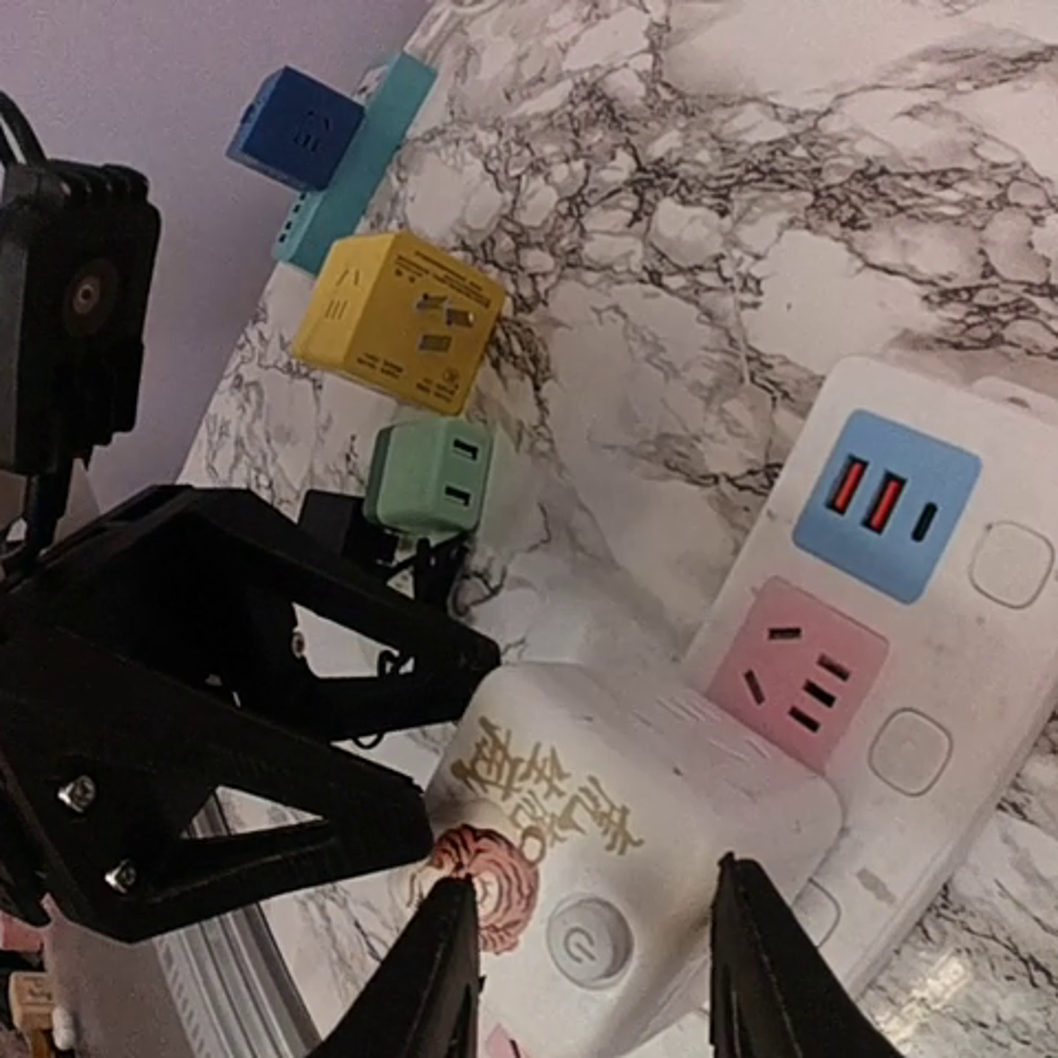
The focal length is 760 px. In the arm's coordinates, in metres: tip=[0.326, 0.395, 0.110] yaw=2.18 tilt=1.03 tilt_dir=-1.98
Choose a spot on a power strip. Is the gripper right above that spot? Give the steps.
Power strip: at (942, 538)
Going straight down, the gripper lands at: (626, 901)
Gap right in the picture ≈ 0.037 m
Gap up in the picture ≈ 0.062 m
Picture right, in the arm's axes = (cos(yaw), sin(yaw)) = (cos(2.18), sin(2.18)) = (-0.572, 0.820)
Picture up, in the arm's axes = (-sin(yaw), cos(yaw)) = (-0.820, -0.572)
Move = gap right × picture right + gap up × picture up = 0.037 × (-0.572, 0.820) + 0.062 × (-0.820, -0.572) = (-0.072, -0.005) m
New position = tip + move = (0.326, 0.395) + (-0.072, -0.005) = (0.254, 0.390) m
Distance to move = √((-0.072)² + (-0.005)²) = 0.072 m
Lined up (within 0.02 m)? 0.072 ≥ 0.02, so no
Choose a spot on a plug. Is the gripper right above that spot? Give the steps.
Plug: at (296, 131)
Going straight down, the gripper lands at: (626, 901)
Gap right in the picture ≈ -0.235 m
Gap up in the picture ≈ 0.370 m
Picture right, in the arm's axes = (cos(yaw), sin(yaw)) = (cos(2.18), sin(2.18)) = (-0.572, 0.820)
Picture up, in the arm's axes = (-sin(yaw), cos(yaw)) = (-0.820, -0.572)
Move = gap right × picture right + gap up × picture up = -0.235 × (-0.572, 0.820) + 0.370 × (-0.820, -0.572) = (-0.169, -0.404) m
New position = tip + move = (0.326, 0.395) + (-0.169, -0.404) = (0.157, -0.009) m
Distance to move = √((-0.169)² + (-0.404)²) = 0.438 m
Lined up (within 0.02 m)? 0.438 ≥ 0.02, so no
